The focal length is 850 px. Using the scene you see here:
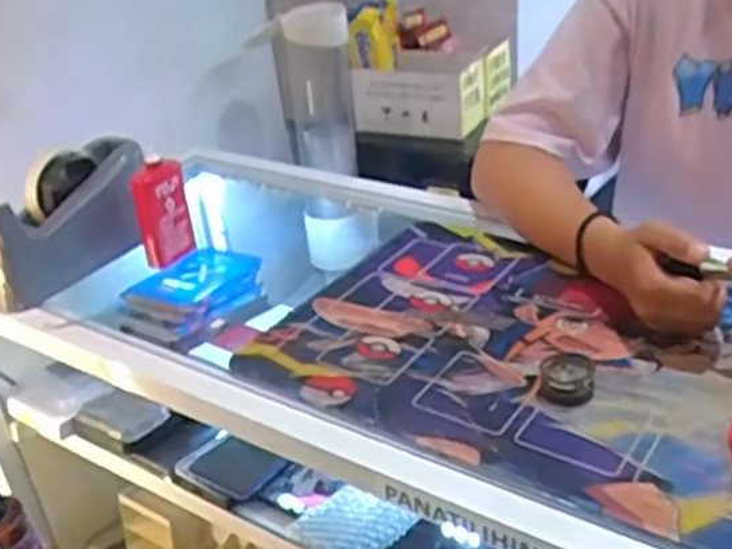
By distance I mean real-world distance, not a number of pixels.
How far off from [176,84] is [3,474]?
19.91 inches

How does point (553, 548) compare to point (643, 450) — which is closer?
point (553, 548)

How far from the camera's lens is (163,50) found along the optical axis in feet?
3.425

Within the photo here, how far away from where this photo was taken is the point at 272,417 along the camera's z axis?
627mm

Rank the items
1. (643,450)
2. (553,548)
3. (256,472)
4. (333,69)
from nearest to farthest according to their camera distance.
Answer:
1. (553,548)
2. (643,450)
3. (256,472)
4. (333,69)

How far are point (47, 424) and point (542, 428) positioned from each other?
0.581m

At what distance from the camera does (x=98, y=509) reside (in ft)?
3.644

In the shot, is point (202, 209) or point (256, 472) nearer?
point (256, 472)

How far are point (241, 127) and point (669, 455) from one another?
0.785m

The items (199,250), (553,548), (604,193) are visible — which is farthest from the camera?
(199,250)

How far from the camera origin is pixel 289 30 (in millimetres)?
1009

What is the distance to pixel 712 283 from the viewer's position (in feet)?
1.991

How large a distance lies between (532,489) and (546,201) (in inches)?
15.28

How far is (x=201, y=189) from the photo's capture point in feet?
3.613

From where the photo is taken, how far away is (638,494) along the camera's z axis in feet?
1.725

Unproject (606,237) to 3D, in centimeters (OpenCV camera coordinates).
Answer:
(19.4, -3.0, 68.2)

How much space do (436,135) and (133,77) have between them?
15.57 inches

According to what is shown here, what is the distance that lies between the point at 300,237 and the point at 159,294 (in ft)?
0.724

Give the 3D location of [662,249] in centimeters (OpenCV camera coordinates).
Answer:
(21.9, -1.8, 62.2)

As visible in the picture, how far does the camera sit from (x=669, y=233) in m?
0.612

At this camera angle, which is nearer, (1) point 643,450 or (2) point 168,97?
(1) point 643,450

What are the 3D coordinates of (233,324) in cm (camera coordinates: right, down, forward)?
(-17.1, 6.5, 109.7)

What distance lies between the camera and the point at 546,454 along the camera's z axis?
0.567m
